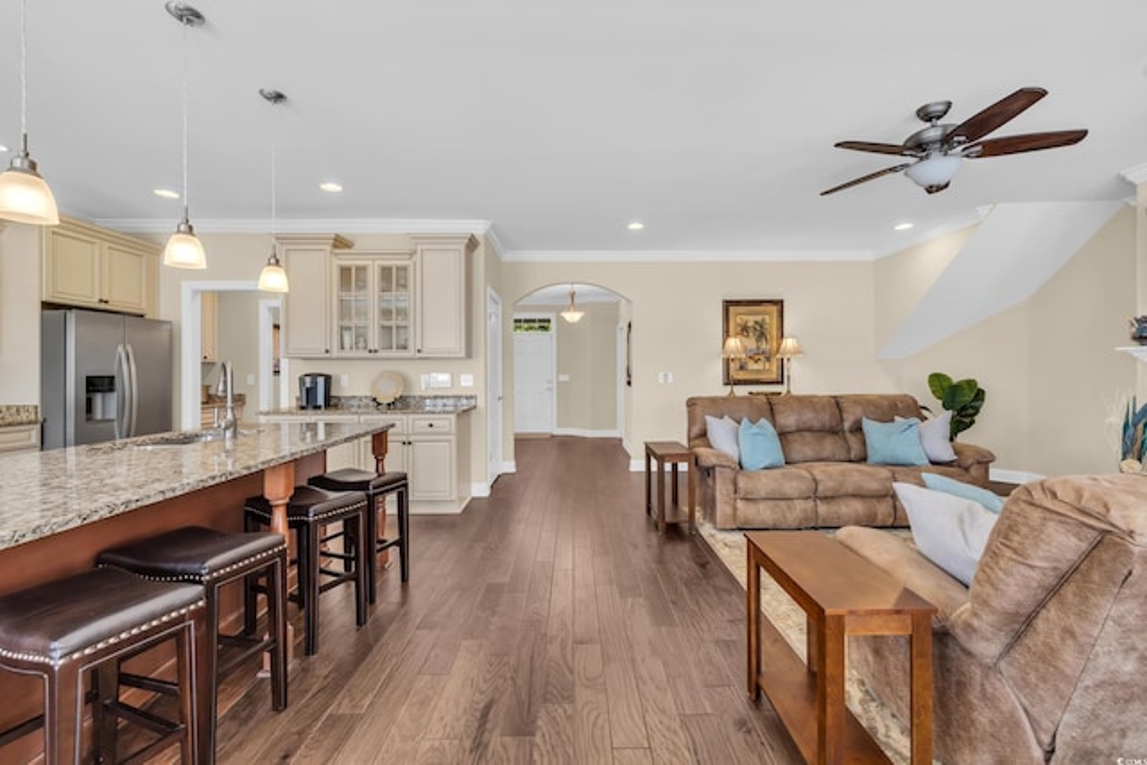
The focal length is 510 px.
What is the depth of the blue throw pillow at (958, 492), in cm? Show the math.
Edges: (920, 475), (1003, 506)
True size ~ 30.2 cm
Apparent size = sqrt((1003 - 920)**2 + (506 - 475)**2) = 89 px
Depth = focal length * true size / apparent size = 510 * 30.2 / 89 = 173.1 cm
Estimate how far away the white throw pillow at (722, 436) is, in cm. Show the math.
Edges: (728, 416), (729, 457)
True size ~ 32.0 cm
Apparent size = sqrt((729 - 728)**2 + (457 - 416)**2) = 41 px
Depth = focal length * true size / apparent size = 510 * 32.0 / 41 = 398.0 cm
